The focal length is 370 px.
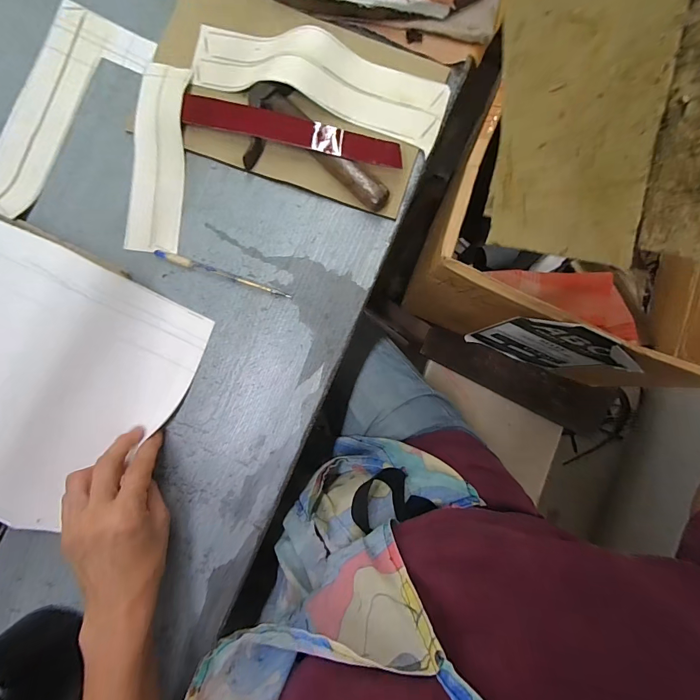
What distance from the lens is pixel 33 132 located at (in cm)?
39.9

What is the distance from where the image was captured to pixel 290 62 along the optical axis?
0.368 meters

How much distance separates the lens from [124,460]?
33.4cm

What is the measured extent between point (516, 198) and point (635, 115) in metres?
0.091

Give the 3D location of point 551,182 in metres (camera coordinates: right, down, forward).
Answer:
(0.145, -0.120, 0.267)

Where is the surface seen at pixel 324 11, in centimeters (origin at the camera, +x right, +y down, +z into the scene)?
(-2.7, -35.2, 38.6)

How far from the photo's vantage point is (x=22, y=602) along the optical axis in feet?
1.205

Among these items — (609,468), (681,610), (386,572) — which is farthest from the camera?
(609,468)

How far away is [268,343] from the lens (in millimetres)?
384

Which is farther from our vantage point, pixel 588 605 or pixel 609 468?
pixel 609 468

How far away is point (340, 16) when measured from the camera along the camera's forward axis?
1.278 feet

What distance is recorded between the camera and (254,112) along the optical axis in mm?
376

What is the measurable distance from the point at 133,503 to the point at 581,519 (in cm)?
117.3

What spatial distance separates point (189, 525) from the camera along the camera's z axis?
37.5 cm

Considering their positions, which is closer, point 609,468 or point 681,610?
point 681,610

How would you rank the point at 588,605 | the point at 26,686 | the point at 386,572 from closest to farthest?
the point at 588,605 < the point at 386,572 < the point at 26,686

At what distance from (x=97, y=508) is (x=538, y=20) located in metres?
0.482

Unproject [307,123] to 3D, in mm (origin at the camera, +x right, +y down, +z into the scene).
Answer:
(-44, -233, 382)

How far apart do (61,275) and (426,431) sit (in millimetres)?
433

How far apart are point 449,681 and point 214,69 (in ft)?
1.770

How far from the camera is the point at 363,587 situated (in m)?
0.259

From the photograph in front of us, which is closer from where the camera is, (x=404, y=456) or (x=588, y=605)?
(x=588, y=605)

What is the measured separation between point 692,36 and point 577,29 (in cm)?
6.6
